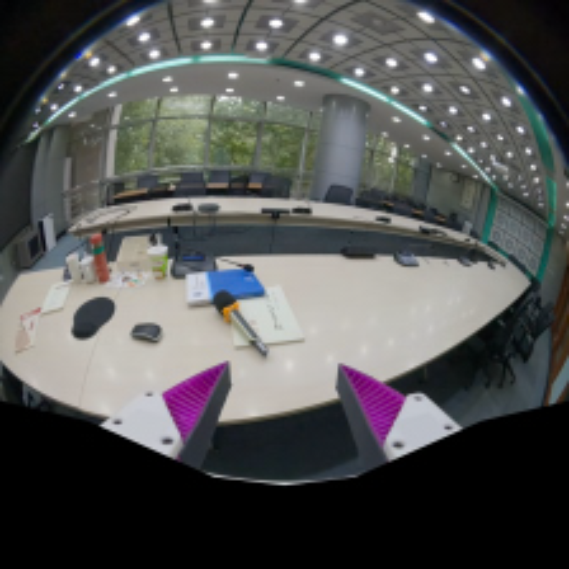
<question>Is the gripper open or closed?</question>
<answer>Open</answer>
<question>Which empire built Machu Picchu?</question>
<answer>The Inca Empire</answer>
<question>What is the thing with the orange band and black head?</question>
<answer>It is a handheld microphone.</answer>
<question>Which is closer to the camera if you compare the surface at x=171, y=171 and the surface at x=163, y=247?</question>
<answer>Measured from the camera, the closer of the surface at x=171, y=171 and the surface at x=163, y=247 is the surface at x=163, y=247.</answer>
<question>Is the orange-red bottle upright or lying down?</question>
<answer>It is standing upright.</answer>
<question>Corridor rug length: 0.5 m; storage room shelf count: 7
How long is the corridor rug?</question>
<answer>0.5 m</answer>
